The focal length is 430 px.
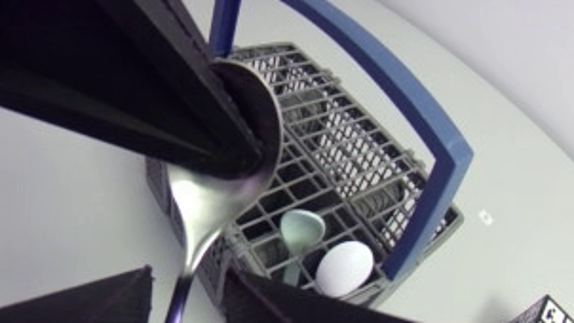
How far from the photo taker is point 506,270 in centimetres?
40.8

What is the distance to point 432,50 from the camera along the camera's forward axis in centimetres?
68.7

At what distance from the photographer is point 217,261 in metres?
0.311

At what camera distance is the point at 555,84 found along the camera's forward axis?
57.6 cm

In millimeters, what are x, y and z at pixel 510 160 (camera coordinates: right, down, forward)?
(306, -2, 532)

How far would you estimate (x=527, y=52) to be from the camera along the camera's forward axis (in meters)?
0.596

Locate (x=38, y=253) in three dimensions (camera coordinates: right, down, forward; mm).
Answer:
(-205, 79, 314)

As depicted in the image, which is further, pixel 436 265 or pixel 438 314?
pixel 436 265

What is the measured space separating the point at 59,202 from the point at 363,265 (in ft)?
0.922

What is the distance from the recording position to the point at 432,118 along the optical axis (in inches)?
7.37

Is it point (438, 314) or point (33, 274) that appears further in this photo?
point (438, 314)

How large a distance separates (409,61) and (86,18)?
0.622 meters

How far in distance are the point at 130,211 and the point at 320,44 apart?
1.265 feet

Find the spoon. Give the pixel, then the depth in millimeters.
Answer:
(210, 196), 111 millimeters

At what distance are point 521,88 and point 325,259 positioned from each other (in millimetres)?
580

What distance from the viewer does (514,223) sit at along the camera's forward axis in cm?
45.6

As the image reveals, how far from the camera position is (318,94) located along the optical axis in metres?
0.338

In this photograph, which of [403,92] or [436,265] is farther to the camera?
[436,265]
